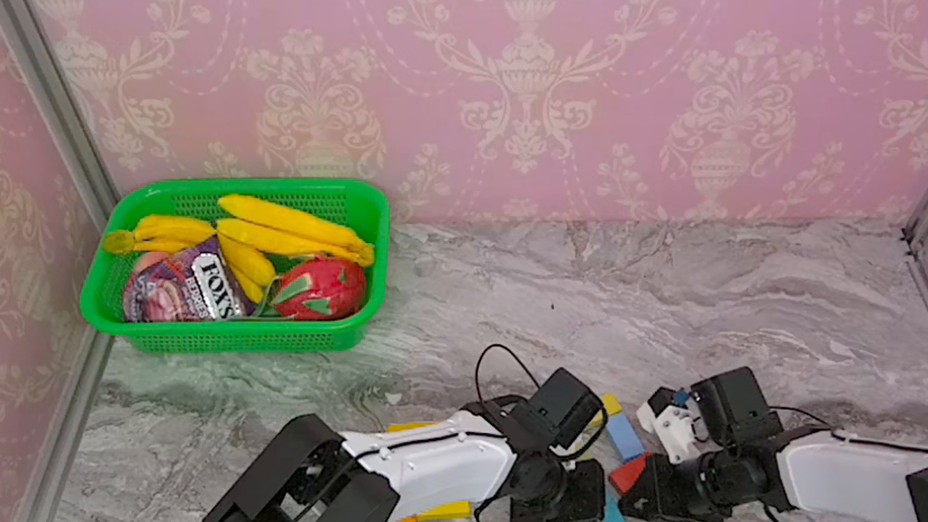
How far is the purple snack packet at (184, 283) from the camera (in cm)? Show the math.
Endpoints: (128, 291), (240, 275)
Real size ≈ 13.9 cm
Size in pixels = sqrt((240 - 128)^2 + (291 - 275)^2) = 113 px
Focal length ≈ 830 px
Distance from the camera = focal length * real size / size in pixels = 830 * 13.9 / 113 = 102.1 cm
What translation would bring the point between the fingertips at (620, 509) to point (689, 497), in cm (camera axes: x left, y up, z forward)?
-5.2, 3.6, -10.3
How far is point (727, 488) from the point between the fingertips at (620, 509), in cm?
16.6
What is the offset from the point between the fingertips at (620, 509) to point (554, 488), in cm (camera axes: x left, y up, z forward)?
8.8, 5.1, -13.4
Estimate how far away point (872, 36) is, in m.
1.014
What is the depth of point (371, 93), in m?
1.073
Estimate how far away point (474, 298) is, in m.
1.156
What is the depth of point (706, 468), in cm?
84.1
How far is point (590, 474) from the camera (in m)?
0.864
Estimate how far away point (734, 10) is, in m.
0.981
